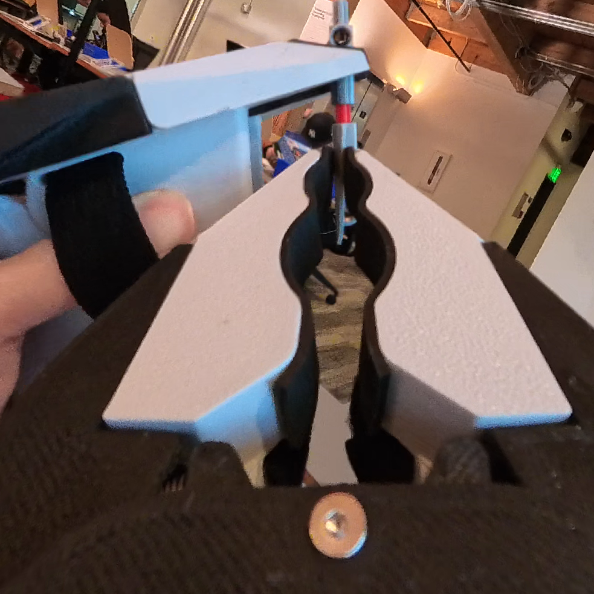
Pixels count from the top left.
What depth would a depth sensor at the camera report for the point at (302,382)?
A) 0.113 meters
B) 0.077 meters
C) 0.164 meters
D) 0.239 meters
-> B)
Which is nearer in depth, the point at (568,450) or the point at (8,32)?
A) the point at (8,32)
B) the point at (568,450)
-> B)
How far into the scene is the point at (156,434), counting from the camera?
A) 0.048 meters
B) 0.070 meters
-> B)
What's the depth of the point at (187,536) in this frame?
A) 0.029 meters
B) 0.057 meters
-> B)
